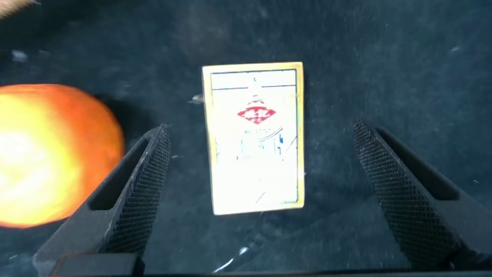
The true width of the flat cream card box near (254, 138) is 6.1 centimetres.
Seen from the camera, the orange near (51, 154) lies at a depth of 10.7 centimetres.
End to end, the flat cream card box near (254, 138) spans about 9.7 centimetres.
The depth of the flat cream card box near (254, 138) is 16.0 centimetres.
